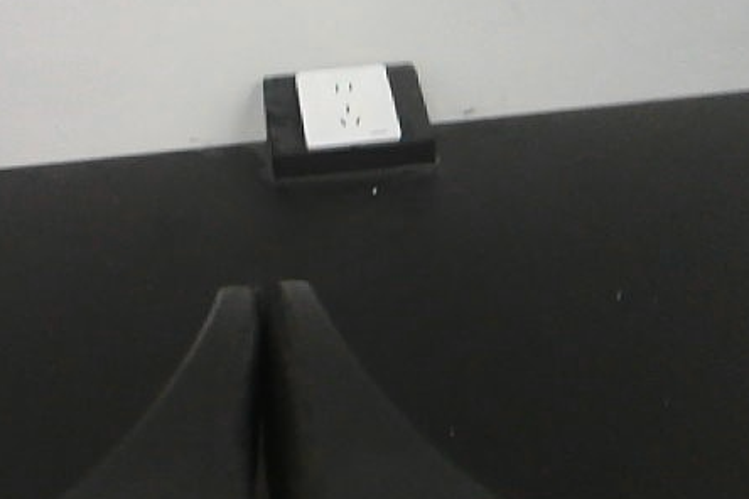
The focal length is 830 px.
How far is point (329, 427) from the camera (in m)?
0.080
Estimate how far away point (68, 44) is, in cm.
77.5
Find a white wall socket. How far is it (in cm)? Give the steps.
Position in the image: (346, 101)
Endpoints: (300, 111), (394, 101)
Apparent size = √((394 - 300)² + (111 - 101)²) = 95 px
Actual size ≈ 8.7 cm
Distance = focal length × actual size / apparent size = 830 × 8.7 / 95 = 76.0 cm
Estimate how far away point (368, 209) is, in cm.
68.1
